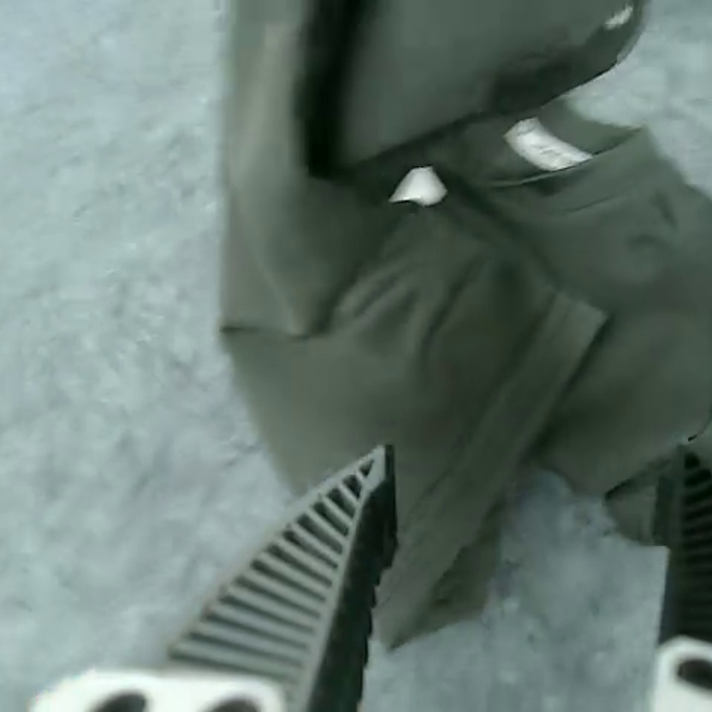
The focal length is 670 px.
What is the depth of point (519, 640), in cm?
22.2
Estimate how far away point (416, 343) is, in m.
0.24
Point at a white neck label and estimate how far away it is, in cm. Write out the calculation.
Position in the image: (528, 137)
Endpoints: (511, 127), (571, 166)
Apparent span = sqrt((571 - 511)**2 + (166 - 127)**2) = 72 px
Actual span ~ 3.1 cm
Distance = focal length * actual span / apparent span = 670 * 3.1 / 72 = 28.8 cm
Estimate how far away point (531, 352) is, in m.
0.24
